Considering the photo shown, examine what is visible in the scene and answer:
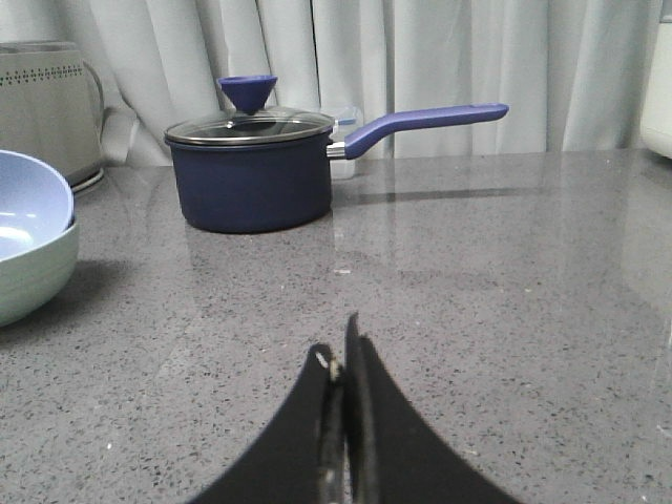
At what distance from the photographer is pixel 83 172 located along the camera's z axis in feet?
2.218

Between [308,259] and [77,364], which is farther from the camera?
[308,259]

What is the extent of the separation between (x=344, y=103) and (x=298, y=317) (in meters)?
0.460

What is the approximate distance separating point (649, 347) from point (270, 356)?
0.211 meters

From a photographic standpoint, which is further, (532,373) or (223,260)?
(223,260)

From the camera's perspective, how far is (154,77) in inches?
29.45

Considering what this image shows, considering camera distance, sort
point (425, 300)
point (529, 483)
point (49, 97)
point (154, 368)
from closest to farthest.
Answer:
point (529, 483)
point (154, 368)
point (425, 300)
point (49, 97)

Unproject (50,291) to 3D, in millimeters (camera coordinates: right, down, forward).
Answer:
(-189, 35, 350)

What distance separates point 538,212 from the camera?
50.4cm

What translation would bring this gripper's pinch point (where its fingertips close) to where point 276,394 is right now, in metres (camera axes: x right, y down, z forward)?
(-0.032, 0.047, 0.150)

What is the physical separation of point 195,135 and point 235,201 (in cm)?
6.7

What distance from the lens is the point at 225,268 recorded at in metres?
0.419

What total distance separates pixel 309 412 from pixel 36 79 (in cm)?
63.1

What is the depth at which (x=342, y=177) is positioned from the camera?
0.669 meters

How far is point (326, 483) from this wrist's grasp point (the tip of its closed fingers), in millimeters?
49

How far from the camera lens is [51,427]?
0.253 metres

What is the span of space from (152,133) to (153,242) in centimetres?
38.2

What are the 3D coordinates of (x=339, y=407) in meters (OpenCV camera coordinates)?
(0.001, 0.029, 0.090)

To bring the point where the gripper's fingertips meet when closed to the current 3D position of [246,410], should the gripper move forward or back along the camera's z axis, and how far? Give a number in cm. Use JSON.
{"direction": "forward", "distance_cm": 14.0}

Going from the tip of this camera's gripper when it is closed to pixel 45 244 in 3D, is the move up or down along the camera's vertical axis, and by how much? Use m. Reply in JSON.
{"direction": "up", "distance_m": 0.029}

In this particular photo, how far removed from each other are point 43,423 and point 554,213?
1.458ft

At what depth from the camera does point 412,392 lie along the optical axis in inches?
10.33

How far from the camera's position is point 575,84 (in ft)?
2.267

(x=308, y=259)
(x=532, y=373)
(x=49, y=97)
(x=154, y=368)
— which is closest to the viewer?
(x=532, y=373)

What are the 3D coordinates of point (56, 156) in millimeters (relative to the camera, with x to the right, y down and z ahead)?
(-329, -99, 621)

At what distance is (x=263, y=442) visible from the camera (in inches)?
2.98
